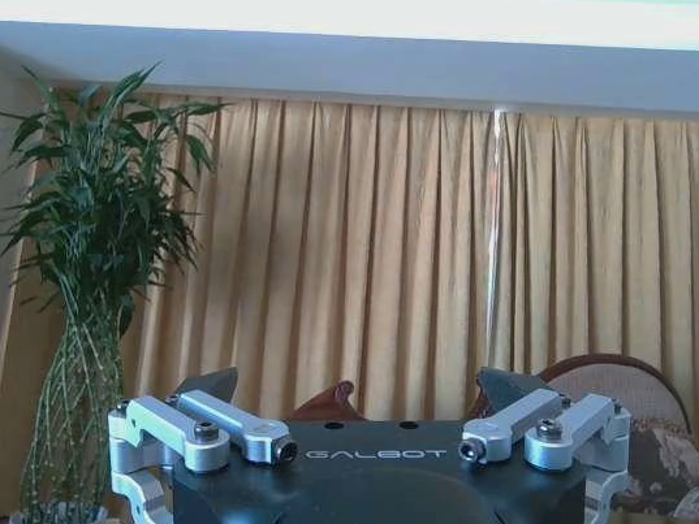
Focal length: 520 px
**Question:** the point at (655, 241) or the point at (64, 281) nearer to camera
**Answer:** the point at (64, 281)

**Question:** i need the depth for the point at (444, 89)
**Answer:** 2.49 m

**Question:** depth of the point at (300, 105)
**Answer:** 2.86 m

